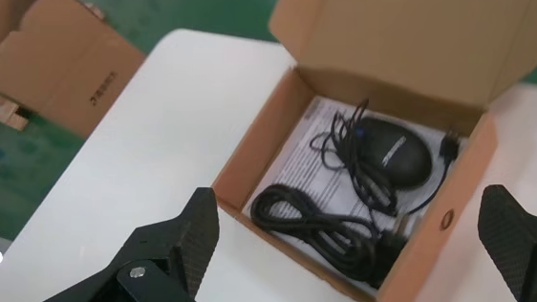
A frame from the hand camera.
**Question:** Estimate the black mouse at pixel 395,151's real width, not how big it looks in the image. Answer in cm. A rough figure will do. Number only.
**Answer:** 4

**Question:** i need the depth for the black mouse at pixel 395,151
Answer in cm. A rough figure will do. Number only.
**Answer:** 36

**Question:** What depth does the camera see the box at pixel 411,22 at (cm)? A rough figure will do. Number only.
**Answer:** 37

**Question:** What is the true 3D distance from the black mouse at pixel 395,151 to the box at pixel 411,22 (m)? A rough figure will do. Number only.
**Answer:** 0.12

